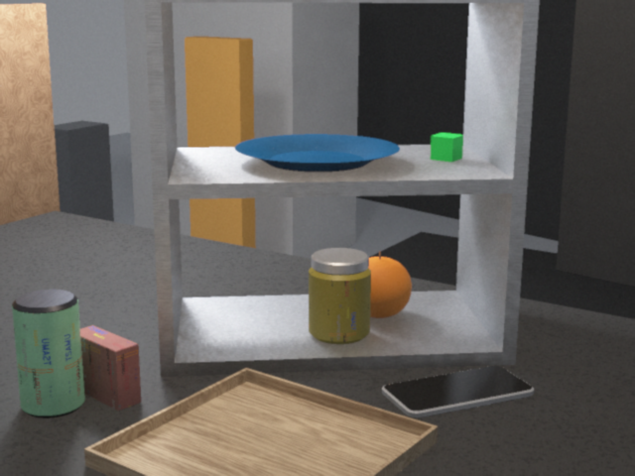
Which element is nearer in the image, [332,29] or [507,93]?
[507,93]

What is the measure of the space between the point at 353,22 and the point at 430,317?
113.75 inches

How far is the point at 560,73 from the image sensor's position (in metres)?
4.131

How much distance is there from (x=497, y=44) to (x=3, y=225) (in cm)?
102.9

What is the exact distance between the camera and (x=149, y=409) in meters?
1.005

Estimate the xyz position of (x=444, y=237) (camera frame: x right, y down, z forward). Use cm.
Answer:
(37.1, -0.1, 275.3)

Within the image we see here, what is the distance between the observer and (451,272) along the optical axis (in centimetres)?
242.9

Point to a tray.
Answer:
(264,434)

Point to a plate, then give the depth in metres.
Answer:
(317,151), 1.204 metres

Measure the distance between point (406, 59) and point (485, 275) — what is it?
3654 mm

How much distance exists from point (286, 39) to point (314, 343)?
2.607 metres

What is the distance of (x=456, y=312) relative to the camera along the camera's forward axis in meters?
1.249

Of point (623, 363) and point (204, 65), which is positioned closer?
point (623, 363)

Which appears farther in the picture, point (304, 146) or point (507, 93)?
point (304, 146)

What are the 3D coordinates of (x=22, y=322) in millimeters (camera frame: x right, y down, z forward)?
(-298, 86, 955)

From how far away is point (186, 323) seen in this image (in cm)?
120.5

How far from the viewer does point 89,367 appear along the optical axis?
102.1 centimetres

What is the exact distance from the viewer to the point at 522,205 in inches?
42.26

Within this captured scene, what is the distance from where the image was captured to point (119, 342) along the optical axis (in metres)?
1.005
